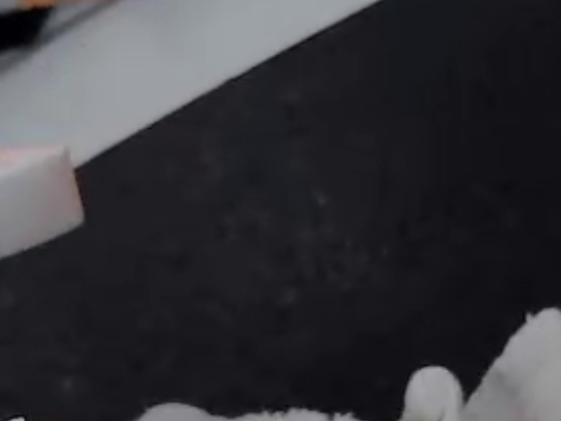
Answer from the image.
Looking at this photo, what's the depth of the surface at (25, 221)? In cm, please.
18.0 cm
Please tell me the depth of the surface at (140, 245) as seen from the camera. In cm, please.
40.0 cm
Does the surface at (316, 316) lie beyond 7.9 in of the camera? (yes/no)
yes
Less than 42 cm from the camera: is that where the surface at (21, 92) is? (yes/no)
no
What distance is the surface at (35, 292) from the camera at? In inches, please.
16.2 in
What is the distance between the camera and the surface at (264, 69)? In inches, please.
17.7 in
